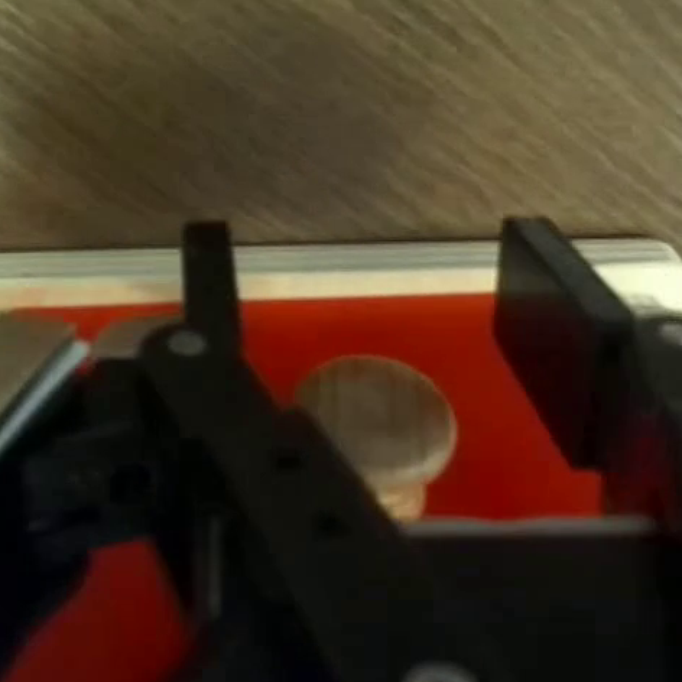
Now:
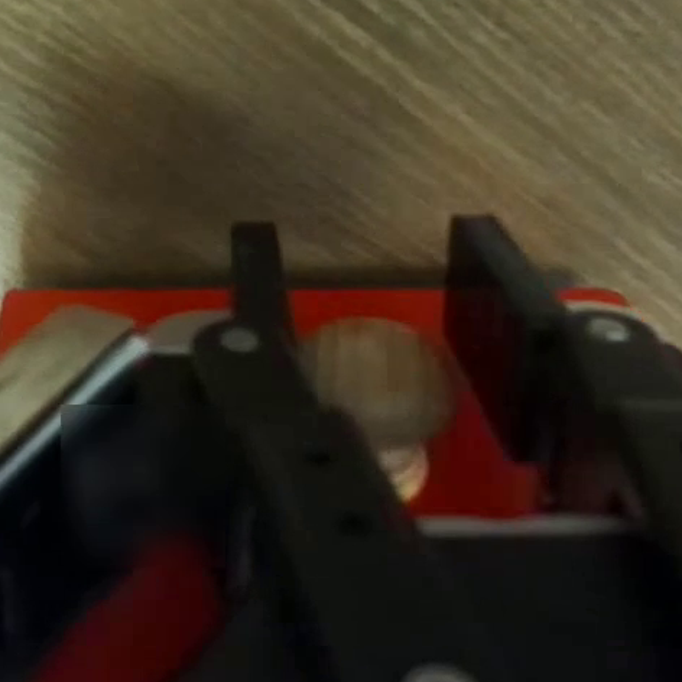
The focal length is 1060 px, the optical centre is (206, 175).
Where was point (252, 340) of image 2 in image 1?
on the gripper
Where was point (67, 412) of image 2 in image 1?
on the gripper
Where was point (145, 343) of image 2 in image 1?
on the gripper
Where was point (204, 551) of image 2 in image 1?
on the gripper
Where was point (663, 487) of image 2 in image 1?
on the gripper
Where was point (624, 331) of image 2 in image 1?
on the gripper
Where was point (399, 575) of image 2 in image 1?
on the gripper
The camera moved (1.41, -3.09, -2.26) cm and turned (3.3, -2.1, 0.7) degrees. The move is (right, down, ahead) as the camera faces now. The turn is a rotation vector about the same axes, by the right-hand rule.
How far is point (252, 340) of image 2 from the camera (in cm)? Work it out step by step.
Same point in image 1: it moves with the camera, so can't triangulate
Depth ≈ 12.4 cm
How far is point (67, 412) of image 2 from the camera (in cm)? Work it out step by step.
Same point in image 1: it moves with the camera, so can't triangulate
Depth ≈ 10.9 cm
